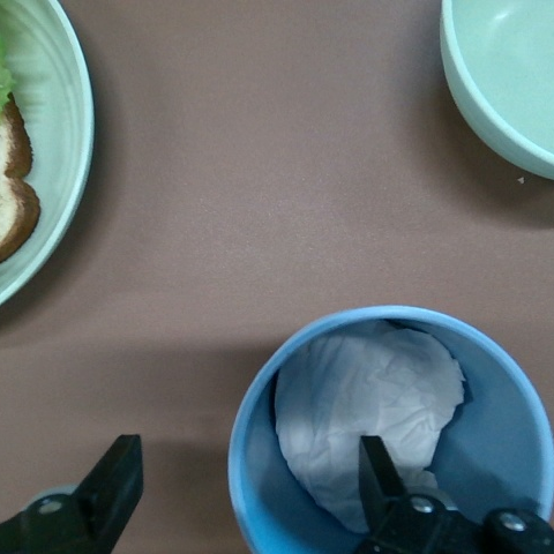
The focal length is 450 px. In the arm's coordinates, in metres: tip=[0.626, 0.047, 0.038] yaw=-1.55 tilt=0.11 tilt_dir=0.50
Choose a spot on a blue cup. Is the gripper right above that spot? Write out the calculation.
Blue cup: pixel (495, 455)
Spot straight below the gripper: (260, 415)
Error right in the image ≈ 0.076 m
Error up in the image ≈ 0.009 m, ignoring height (the point only appears below the landing spot because of the viewpoint)
Image right, in the arm's axes = (cos(yaw), sin(yaw)) = (cos(-1.55), sin(-1.55)) = (0.021, -1.000)
Image up, in the arm's axes = (-sin(yaw), cos(yaw)) = (1.000, 0.021)
Move = error right · image right + error up · image up = 0.076 · (0.021, -1.000) + 0.009 · (1.000, 0.021) = (0.011, -0.076) m
Goal = tip + move = (0.626, 0.047) + (0.011, -0.076) = (0.637, -0.029) m
Length of the move = √(0.011² + (-0.076)²) = 0.077 m
Lined up (within 0.02 m)? 0.077 ≥ 0.02, so no
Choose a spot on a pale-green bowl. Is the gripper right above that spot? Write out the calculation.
Pale-green bowl: pixel (544, 74)
Spot straight below the gripper: (260, 415)
Error right in the image ≈ 0.132 m
Error up in the image ≈ 0.154 m
Image right, in the arm's axes = (cos(yaw), sin(yaw)) = (cos(-1.55), sin(-1.55)) = (0.021, -1.000)
Image up, in the arm's axes = (-sin(yaw), cos(yaw)) = (1.000, 0.021)
Move = error right · image right + error up · image up = 0.132 · (0.021, -1.000) + 0.154 · (1.000, 0.021) = (0.157, -0.129) m
Goal = tip + move = (0.626, 0.047) + (0.157, -0.129) = (0.783, -0.082) m
Length of the move = √(0.157² + (-0.129)²) = 0.203 m
Lined up (within 0.02 m)? 0.203 ≥ 0.02, so no
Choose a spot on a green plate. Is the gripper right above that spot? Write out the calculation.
Green plate: pixel (46, 60)
Spot straight below the gripper: (260, 415)
Error right in the image ≈ -0.101 m
Error up in the image ≈ 0.173 m
Image right, in the arm's axes = (cos(yaw), sin(yaw)) = (cos(-1.55), sin(-1.55)) = (0.021, -1.000)
Image up, in the arm's axes = (-sin(yaw), cos(yaw)) = (1.000, 0.021)
Move = error right · image right + error up · image up = -0.101 · (0.021, -1.000) + 0.173 · (1.000, 0.021) = (0.171, 0.105) m
Goal = tip + move = (0.626, 0.047) + (0.171, 0.105) = (0.797, 0.152) m
Length of the move = √(0.171² + 0.105²) = 0.201 m
Lined up (within 0.02 m)? 0.201 ≥ 0.02, so no
